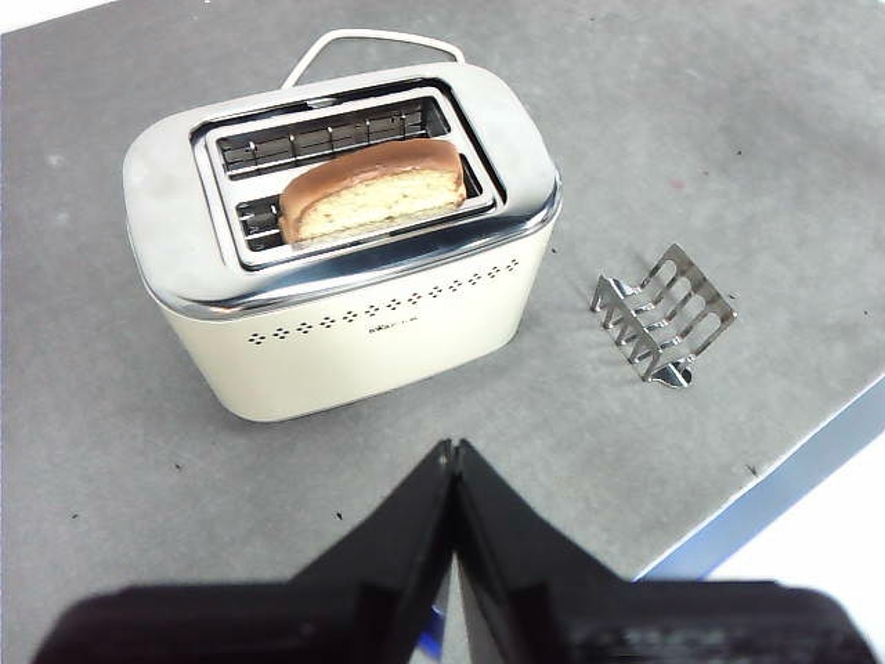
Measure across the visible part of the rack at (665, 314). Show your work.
Real size: about 8.9 cm
Edges: (624, 350), (701, 271)
Size in the image = sqrt((701 - 624)^2 + (350 - 271)^2) = 110 px
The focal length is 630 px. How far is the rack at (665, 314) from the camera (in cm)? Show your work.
Distance = focal length * real size / size in the image = 630 * 8.9 / 110 = 51.0 cm
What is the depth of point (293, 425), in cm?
48.0
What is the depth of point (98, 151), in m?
0.59
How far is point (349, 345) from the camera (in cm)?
39.0
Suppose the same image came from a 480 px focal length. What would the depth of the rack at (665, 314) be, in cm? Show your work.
Distance = focal length * real size / size in the image = 480 * 8.9 / 110 = 38.8 cm
